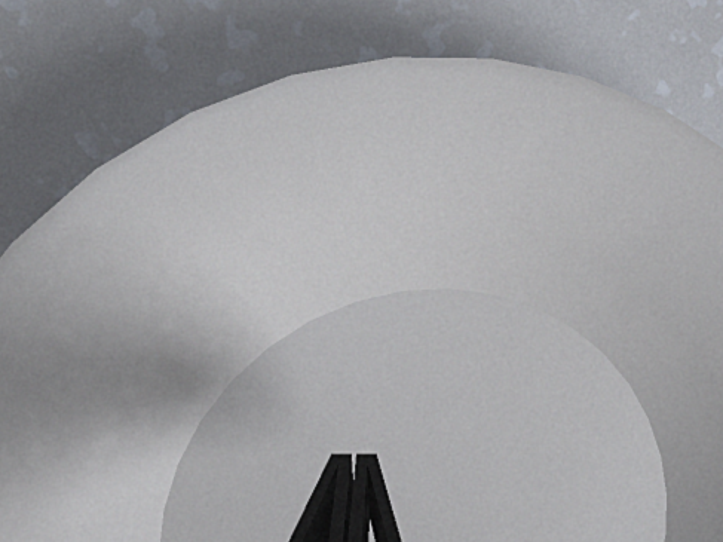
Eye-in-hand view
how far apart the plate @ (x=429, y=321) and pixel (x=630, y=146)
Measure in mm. About 53 mm.
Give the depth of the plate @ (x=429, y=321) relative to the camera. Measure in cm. About 14.2 cm.
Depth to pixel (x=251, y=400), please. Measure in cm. About 13.9 cm.
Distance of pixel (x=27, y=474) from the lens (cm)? About 12.5 cm.
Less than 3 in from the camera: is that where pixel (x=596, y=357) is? No.
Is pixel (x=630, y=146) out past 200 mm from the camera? No.
